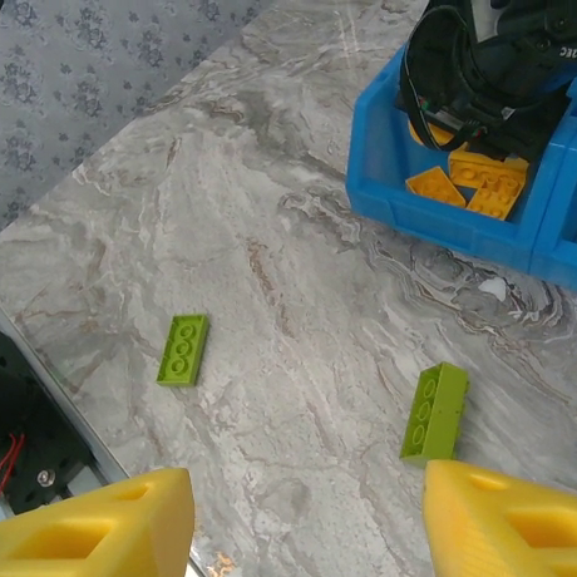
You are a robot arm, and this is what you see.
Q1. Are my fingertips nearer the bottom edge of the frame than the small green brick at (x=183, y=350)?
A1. Yes.

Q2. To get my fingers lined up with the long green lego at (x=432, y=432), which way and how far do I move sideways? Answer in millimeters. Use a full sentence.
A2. To line the gripper up with the long green lego at (x=432, y=432), it needs to move 79mm right.

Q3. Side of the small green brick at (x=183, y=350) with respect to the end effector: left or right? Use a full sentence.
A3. Relative to the gripper, the small green brick at (x=183, y=350) is on the left.

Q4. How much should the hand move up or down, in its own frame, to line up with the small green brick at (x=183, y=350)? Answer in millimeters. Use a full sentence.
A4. In the gripper's frame, the vertical correction needed to align with the small green brick at (x=183, y=350) is 144mm down.

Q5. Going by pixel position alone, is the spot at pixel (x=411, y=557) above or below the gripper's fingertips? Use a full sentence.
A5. In the frame, the spot at pixel (x=411, y=557) is below the gripper's fingertips.

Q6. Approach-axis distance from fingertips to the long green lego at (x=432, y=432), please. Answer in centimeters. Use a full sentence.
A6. The fingertips would draw level with the long green lego at (x=432, y=432) after a forward move of 16.6cm.

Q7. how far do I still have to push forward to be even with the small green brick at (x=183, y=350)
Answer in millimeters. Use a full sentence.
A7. Counting only the direction the gripper points, the small green brick at (x=183, y=350) is ahead of the jaw tips by 291mm.

